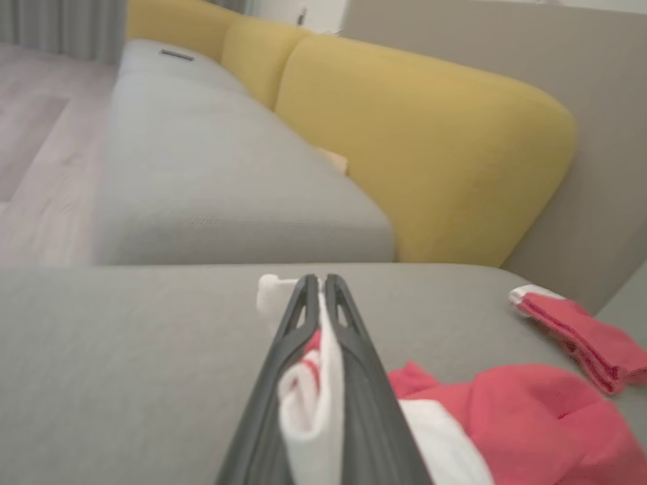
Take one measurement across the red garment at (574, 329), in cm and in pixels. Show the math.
Actual span ≈ 17.2 cm
Endpoints: (528, 293), (641, 383)
Span in the image = √((641 − 528)² + (383 − 293)²) = 144 px
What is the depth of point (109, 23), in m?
2.692
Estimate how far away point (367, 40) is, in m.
1.427
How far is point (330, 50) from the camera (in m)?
1.121
